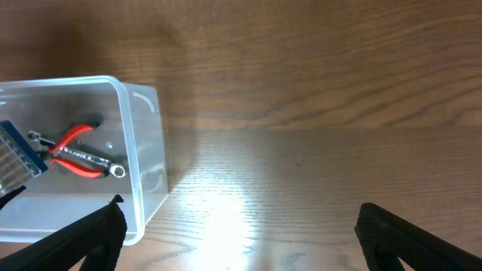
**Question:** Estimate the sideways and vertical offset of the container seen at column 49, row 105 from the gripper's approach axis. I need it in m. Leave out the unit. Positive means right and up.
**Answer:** [-0.283, -0.038]

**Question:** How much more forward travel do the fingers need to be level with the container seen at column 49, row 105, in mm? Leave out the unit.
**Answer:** 271

